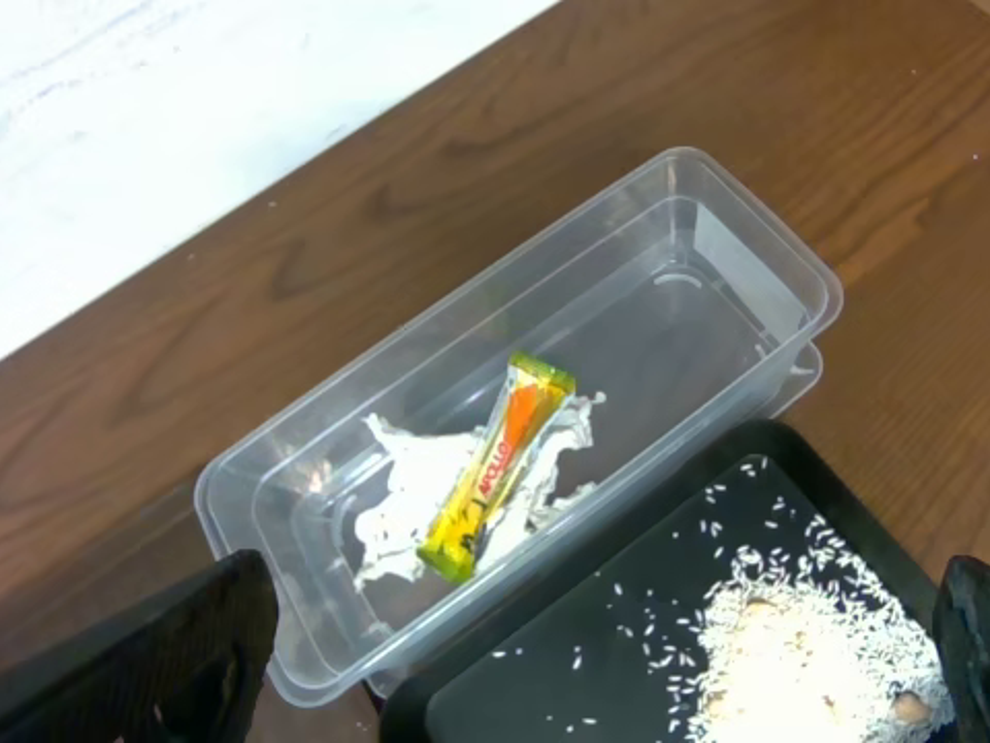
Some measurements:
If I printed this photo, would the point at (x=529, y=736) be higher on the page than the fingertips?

no

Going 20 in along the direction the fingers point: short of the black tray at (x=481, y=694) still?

no

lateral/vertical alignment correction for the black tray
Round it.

3 in left and 10 in down

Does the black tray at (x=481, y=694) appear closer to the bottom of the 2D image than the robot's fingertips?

yes

